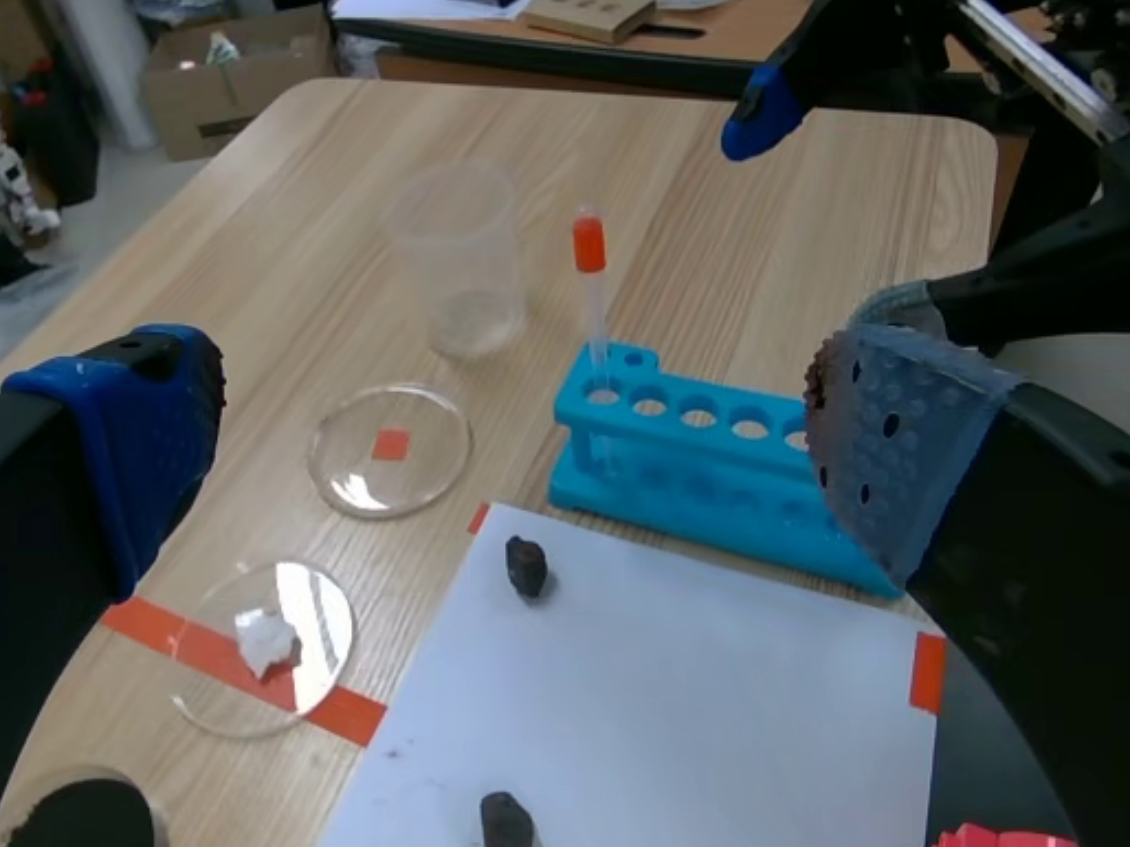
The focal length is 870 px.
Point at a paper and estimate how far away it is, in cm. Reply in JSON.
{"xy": [687, 718], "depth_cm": 35.4}
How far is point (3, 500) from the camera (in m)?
0.08
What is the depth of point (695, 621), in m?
0.38
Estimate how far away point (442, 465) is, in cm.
47.3
